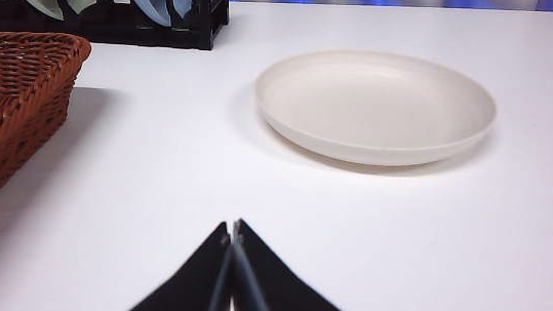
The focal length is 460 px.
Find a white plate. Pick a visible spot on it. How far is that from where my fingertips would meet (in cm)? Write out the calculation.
Where the fingertips would meet: pixel (236, 255), depth ≈ 12.3 cm
White plate: pixel (376, 105), depth ≈ 42.9 cm
Forward = object depth - fingertip depth = 42.9 - 12.3 = 30.6 cm
Right of the fingertips ≈ 13.2 cm
Down from the fingertips ≈ -6.6 cm
Straight-line distance = √(forward² + right² + down²) = √(30.6² + 13.2² + (-6.6)²) = 34.0 cm
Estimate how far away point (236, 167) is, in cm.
35.6
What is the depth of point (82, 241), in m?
0.288
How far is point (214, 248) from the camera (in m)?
0.109
